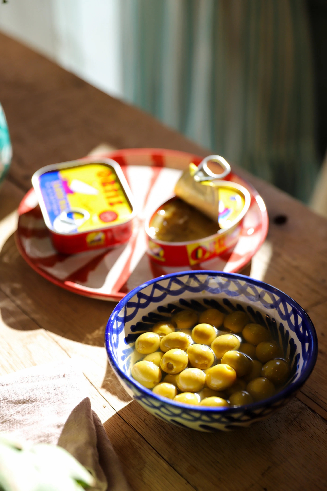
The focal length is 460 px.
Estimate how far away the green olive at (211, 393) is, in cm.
43.8
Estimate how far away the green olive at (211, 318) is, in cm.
51.1
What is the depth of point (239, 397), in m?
0.423
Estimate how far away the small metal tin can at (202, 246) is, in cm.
67.0
